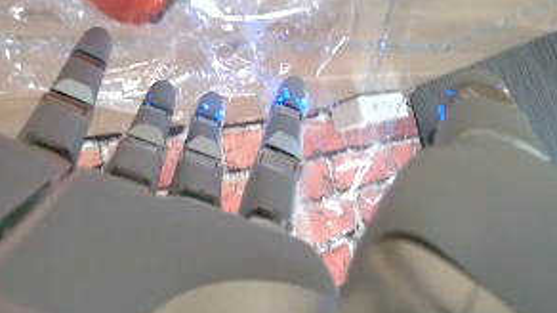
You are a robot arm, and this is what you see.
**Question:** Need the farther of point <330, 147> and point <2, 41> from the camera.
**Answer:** Point <330, 147>.

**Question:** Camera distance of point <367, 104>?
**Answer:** 772 millimeters.

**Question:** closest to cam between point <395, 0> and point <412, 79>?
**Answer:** Point <395, 0>.

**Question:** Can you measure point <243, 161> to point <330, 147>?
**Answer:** 208 millimeters.

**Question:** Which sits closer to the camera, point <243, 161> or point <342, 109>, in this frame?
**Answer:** Point <243, 161>.

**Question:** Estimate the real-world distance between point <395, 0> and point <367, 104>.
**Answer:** 430 millimeters.

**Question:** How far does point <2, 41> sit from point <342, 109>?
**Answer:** 635 millimeters.

